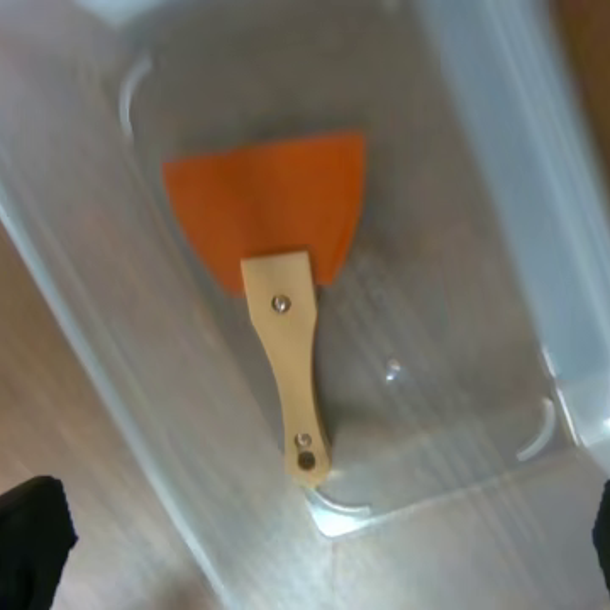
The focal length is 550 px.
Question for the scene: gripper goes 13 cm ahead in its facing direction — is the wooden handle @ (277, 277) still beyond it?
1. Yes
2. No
1
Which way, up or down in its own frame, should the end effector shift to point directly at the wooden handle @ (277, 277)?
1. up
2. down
2
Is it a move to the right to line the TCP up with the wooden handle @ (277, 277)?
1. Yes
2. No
2
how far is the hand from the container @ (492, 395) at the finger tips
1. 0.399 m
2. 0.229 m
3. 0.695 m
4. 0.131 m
2
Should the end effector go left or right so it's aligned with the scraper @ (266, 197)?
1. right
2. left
2
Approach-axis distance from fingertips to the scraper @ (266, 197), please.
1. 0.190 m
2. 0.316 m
1
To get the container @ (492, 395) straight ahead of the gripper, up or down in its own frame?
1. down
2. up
1
